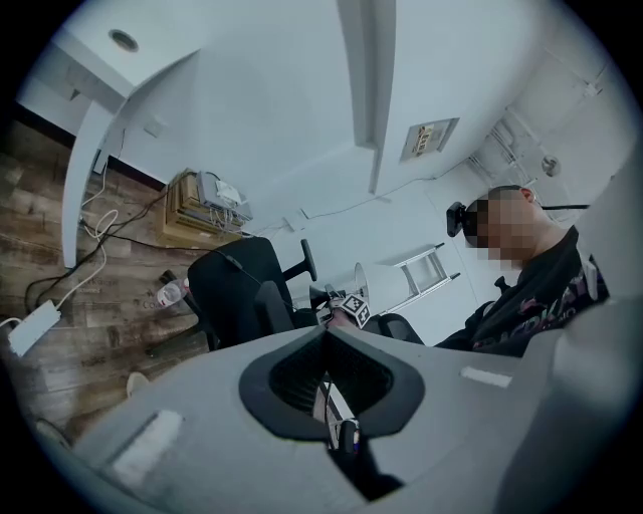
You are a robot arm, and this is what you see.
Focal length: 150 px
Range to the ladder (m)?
about 1.457 metres
